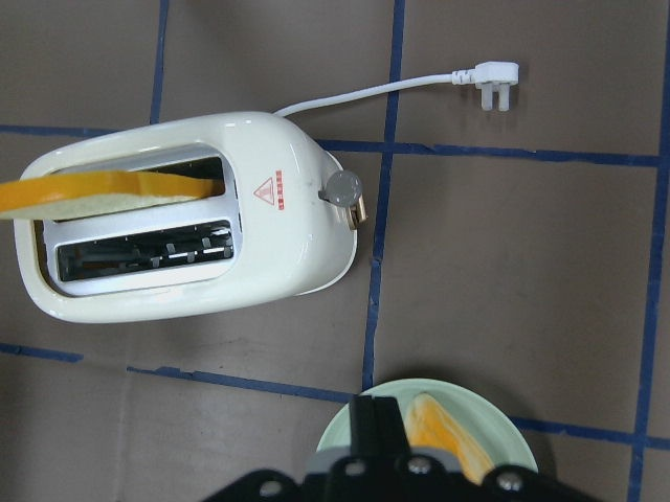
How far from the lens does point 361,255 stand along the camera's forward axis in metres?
0.450

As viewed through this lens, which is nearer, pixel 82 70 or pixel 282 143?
pixel 282 143

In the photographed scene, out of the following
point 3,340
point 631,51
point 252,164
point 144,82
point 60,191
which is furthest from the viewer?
point 3,340

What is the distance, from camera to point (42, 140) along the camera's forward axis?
20.11 inches

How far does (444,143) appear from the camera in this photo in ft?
1.434

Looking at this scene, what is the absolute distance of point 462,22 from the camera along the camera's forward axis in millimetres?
435

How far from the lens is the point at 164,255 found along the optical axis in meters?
0.339

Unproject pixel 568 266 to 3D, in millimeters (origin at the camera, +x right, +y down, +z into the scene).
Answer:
(200, 12, 418)

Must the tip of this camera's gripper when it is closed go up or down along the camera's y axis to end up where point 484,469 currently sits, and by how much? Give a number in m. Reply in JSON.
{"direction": "down", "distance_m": 0.121}

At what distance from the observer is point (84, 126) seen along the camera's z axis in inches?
19.77

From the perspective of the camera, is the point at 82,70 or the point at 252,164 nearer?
the point at 252,164

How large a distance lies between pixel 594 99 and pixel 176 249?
36.3cm

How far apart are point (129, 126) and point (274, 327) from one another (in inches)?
9.96

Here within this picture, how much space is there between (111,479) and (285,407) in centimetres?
20.3

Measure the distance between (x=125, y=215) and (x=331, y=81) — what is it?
0.235 metres

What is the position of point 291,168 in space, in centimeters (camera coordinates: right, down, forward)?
(-2.7, -5.2, 29.9)

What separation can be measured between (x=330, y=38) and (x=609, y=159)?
0.271 meters

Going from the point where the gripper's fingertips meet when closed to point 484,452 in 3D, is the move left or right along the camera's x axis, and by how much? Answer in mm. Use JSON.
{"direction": "right", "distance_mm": 114}

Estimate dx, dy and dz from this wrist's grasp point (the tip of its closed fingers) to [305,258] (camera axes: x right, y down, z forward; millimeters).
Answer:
(-32, -54, 144)

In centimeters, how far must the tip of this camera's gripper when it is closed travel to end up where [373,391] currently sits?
27.8

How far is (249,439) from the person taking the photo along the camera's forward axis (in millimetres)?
468

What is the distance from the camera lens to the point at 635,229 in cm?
40.8

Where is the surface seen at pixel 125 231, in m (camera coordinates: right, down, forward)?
(-0.140, -0.014, 0.322)

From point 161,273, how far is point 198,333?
0.577 ft

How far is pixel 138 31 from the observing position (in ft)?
1.613

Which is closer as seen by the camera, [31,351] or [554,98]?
[554,98]

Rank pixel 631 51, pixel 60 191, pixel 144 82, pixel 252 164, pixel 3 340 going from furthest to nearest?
pixel 3 340
pixel 144 82
pixel 631 51
pixel 252 164
pixel 60 191
